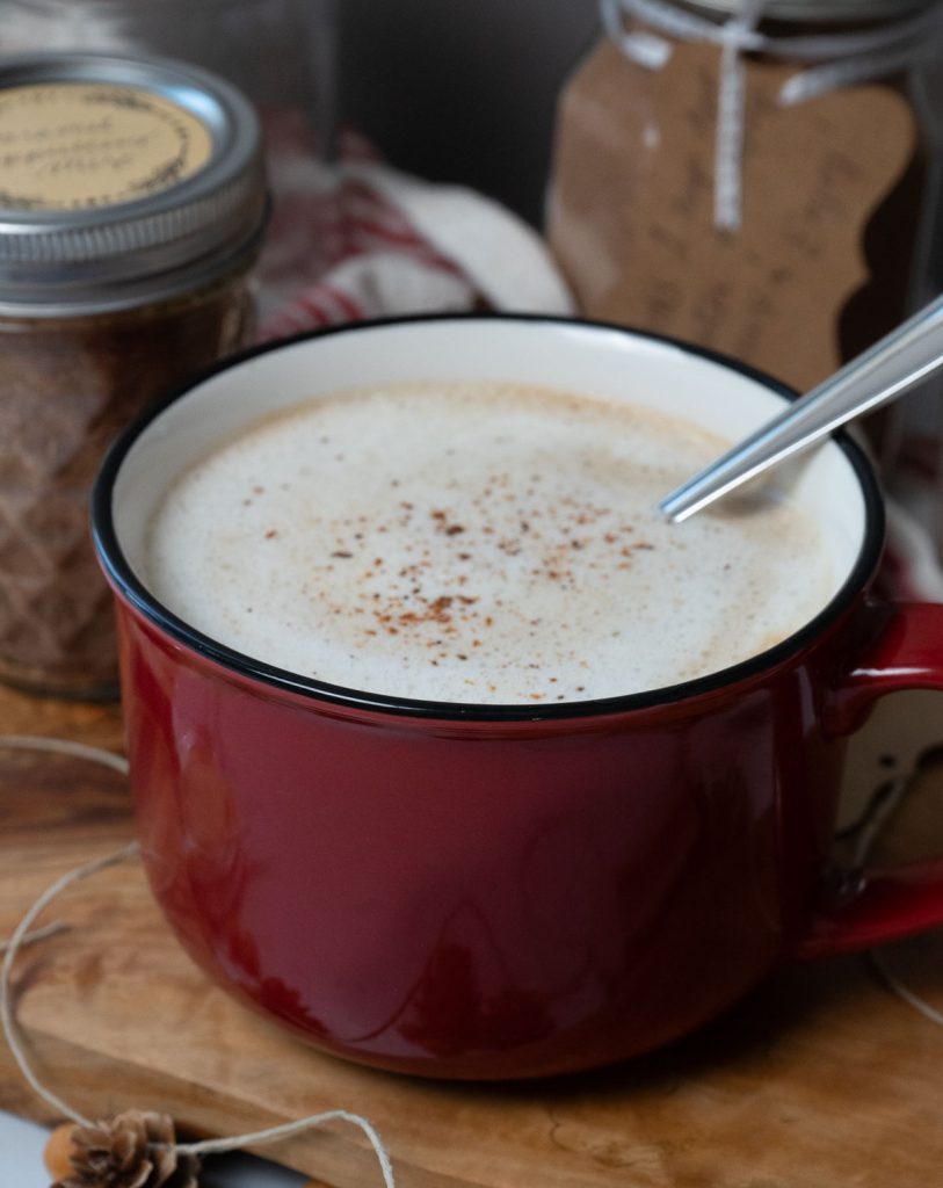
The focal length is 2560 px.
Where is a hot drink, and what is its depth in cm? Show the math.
Position in the image: (479, 549)
Edges: (151, 530), (831, 567)
Apparent size = √((831 - 151)² + (567 - 530)²) = 681 px
Real size ≈ 10.3 cm
Depth = focal length · real size / apparent size = 2560 · 10.3 / 681 = 38.7 cm
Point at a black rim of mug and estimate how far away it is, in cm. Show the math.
Position in the image: (472, 710)
Edges: (98, 544), (876, 567)
Apparent size = √((876 - 98)² + (567 - 544)²) = 778 px
Real size ≈ 10.4 cm
Depth = focal length · real size / apparent size = 2560 · 10.4 / 778 = 34.2 cm
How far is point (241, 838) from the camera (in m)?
0.354
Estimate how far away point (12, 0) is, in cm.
52.6
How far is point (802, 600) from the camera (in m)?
0.381
